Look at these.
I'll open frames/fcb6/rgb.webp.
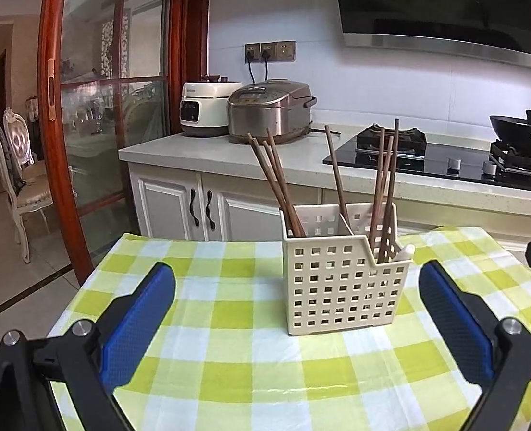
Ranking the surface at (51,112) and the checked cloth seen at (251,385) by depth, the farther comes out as the surface at (51,112).
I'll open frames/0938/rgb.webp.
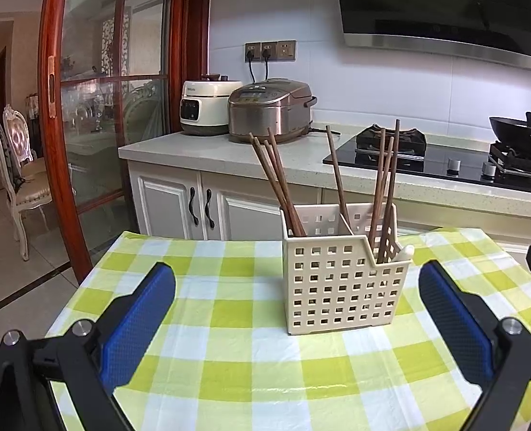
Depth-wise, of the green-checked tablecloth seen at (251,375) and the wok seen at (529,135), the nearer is the green-checked tablecloth.
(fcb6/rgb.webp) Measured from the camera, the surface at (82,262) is 105.9 centimeters away.
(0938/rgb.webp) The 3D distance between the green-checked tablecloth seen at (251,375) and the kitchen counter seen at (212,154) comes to 68.3 centimeters.
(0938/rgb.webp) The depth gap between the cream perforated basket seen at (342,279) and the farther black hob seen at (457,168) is 30.2 centimeters.
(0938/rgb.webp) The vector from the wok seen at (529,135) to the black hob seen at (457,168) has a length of 27.1 centimeters.
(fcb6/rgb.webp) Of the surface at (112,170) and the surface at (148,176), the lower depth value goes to the surface at (148,176).
